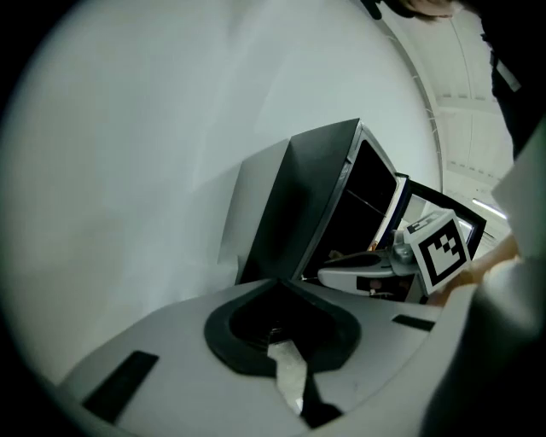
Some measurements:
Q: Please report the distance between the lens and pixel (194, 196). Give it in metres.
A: 0.425 metres
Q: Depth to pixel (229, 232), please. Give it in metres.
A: 0.610 metres
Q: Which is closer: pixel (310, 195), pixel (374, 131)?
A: pixel (310, 195)
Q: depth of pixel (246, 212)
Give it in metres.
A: 0.605 metres
